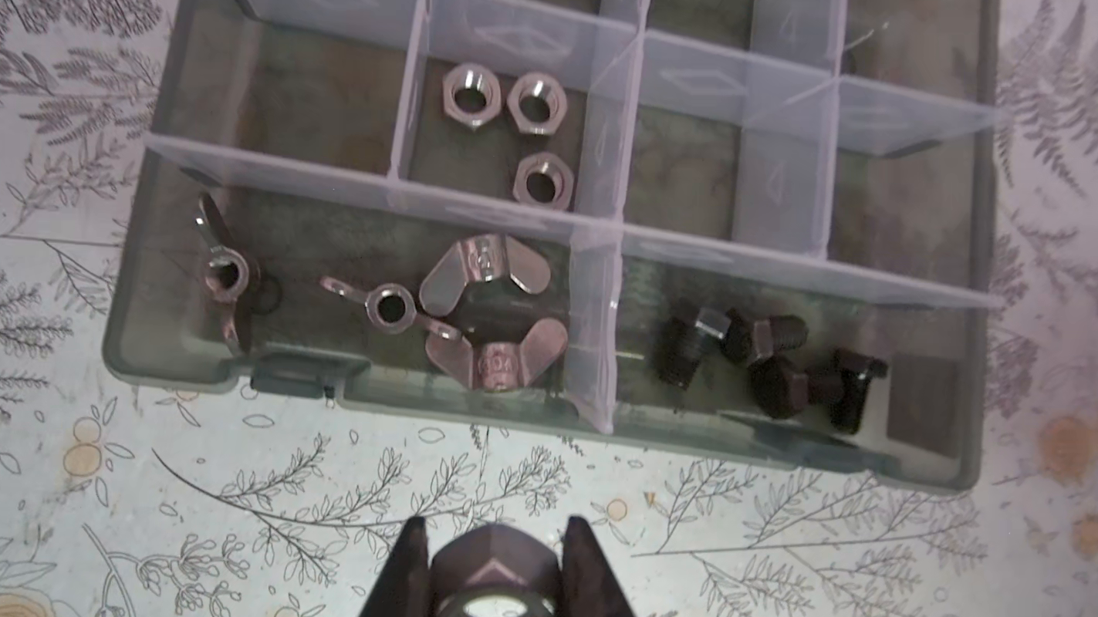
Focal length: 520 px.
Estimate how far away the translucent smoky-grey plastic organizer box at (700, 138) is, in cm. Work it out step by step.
Actual size ≈ 29.8 cm
Endpoints: (166, 67), (992, 177)
Size in pixels = √((992 − 166)² + (177 − 67)²) = 833 px
Distance = focal length × actual size ÷ size in pixels = 520 × 29.8 ÷ 833 = 18.6 cm
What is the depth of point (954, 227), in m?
0.205
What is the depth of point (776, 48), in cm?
21.8
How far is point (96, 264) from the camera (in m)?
0.199
